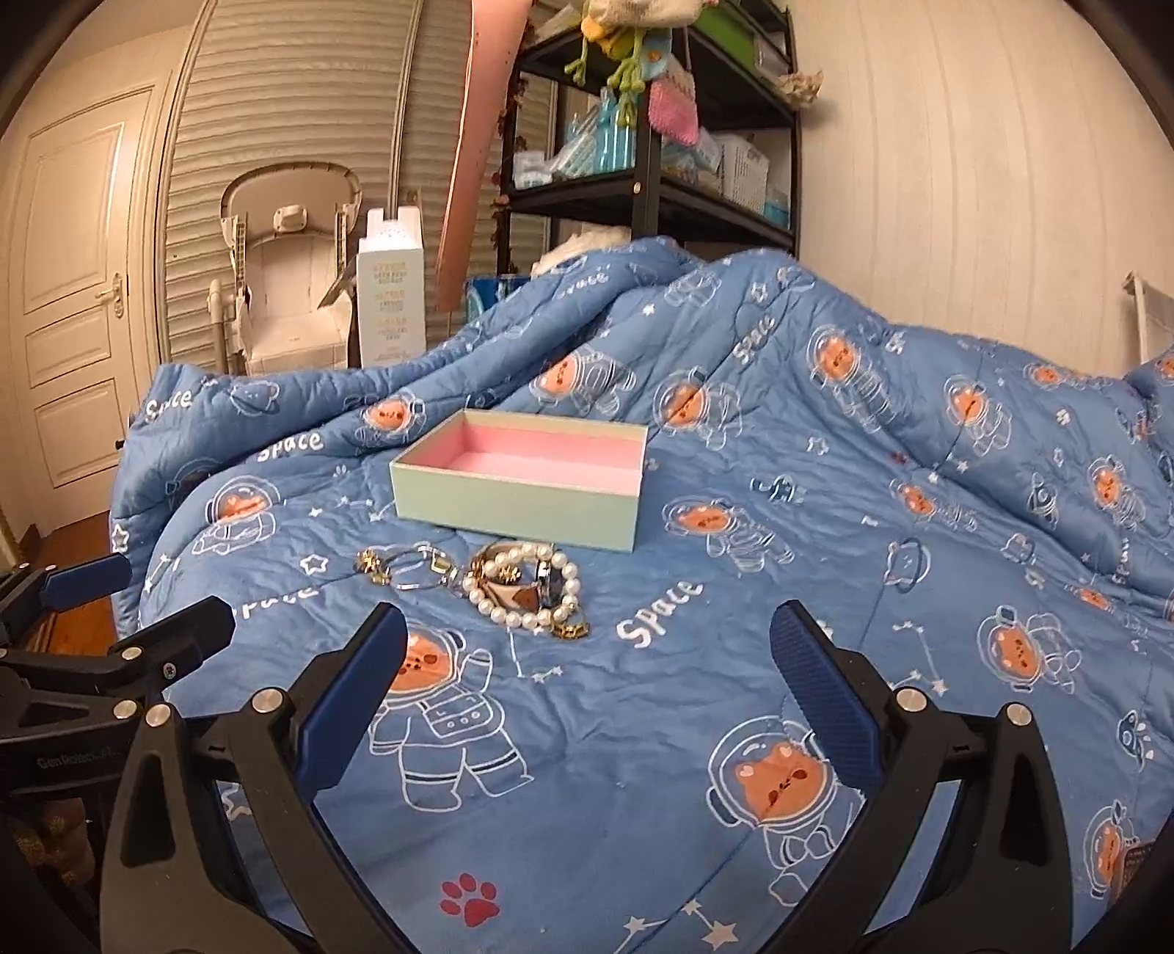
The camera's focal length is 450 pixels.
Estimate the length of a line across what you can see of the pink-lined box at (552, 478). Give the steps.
Actual size: about 22.7 cm
Endpoints: (393, 460), (640, 489)
Size in pixels = sqrt((640 - 393)^2 + (489 - 460)^2) = 249 px
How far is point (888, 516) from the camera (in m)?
0.386
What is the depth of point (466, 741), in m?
0.172
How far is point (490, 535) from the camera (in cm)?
35.1
